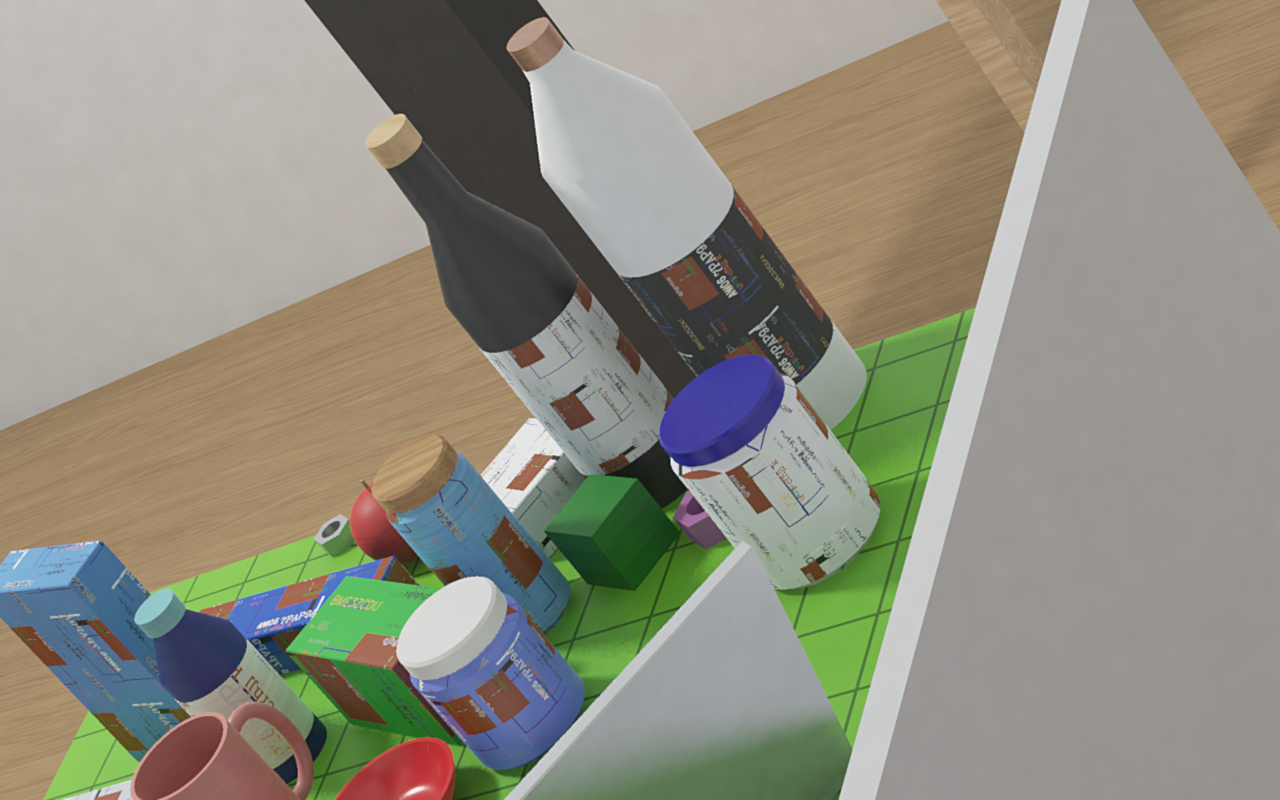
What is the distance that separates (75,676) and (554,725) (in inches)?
16.07

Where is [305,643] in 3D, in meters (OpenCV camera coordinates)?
(-0.210, 0.153, 2.074)

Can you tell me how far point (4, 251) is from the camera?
16.990 ft

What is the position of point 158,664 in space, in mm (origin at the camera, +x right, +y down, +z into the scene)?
(-303, 166, 2078)

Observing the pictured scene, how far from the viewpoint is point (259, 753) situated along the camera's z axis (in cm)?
209.5

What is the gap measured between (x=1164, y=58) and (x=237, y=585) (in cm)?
81.6

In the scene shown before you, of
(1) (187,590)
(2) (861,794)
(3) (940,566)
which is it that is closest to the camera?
(2) (861,794)

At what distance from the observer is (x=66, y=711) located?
14.871 feet

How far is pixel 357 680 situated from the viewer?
2.042 metres

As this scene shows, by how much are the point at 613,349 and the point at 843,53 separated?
8.547 feet

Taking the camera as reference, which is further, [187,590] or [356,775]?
[187,590]

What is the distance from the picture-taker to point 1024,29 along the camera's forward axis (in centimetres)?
437.9

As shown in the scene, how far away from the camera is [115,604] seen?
212.4cm

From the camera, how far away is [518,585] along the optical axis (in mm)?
2036

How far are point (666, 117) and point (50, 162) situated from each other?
3.222 m

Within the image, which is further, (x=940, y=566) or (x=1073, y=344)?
(x=1073, y=344)

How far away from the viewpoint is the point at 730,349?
200.7 cm
